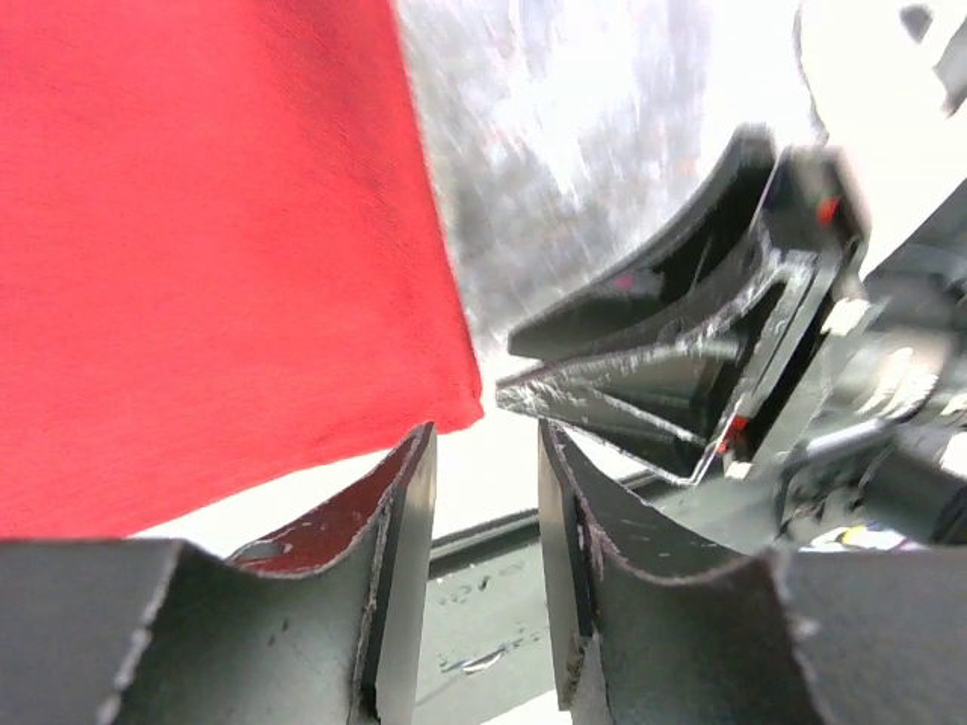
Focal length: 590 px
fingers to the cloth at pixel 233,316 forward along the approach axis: 7.1 centimeters
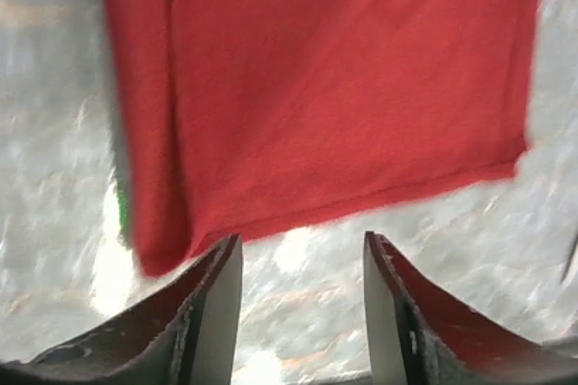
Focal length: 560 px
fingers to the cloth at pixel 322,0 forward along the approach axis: 14.1 centimeters
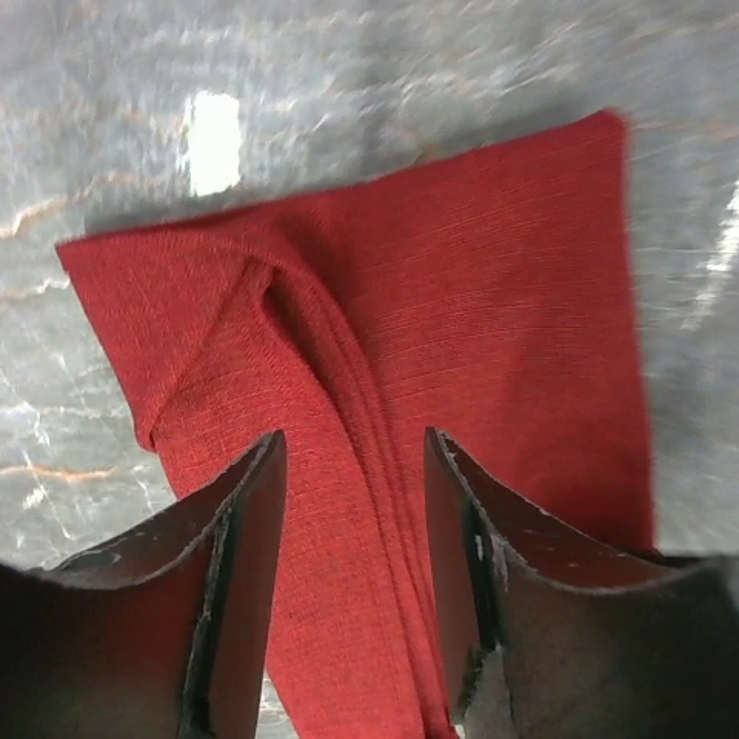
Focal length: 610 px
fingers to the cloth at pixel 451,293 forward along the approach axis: 5.9 centimeters
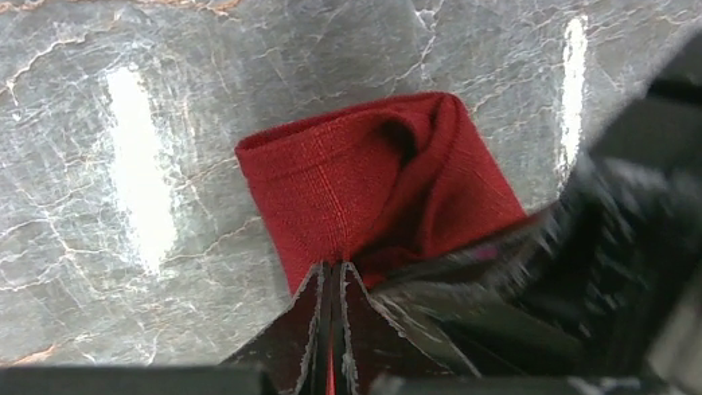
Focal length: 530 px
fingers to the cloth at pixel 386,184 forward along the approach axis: 2.5 centimeters
